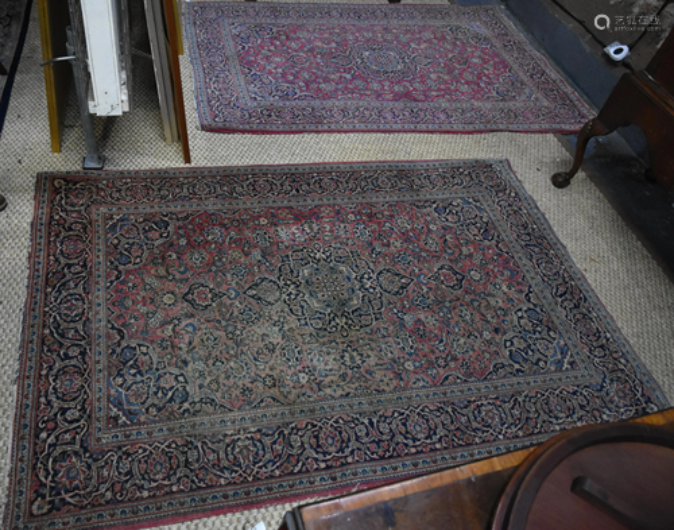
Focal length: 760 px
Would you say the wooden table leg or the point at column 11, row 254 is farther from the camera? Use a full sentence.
Of the wooden table leg and the point at column 11, row 254, the more distant from the viewpoint is the wooden table leg.

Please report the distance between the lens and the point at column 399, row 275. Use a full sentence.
The estimated depth of the point at column 399, row 275 from the camera is 2.19 meters.

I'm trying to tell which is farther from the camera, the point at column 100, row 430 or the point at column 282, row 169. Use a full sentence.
From the camera's viewpoint, the farther of the point at column 100, row 430 and the point at column 282, row 169 is the point at column 282, row 169.

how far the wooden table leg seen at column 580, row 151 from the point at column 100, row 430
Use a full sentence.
Measured in 3D, the distance from the wooden table leg seen at column 580, row 151 to the point at column 100, row 430 is 1.71 meters.

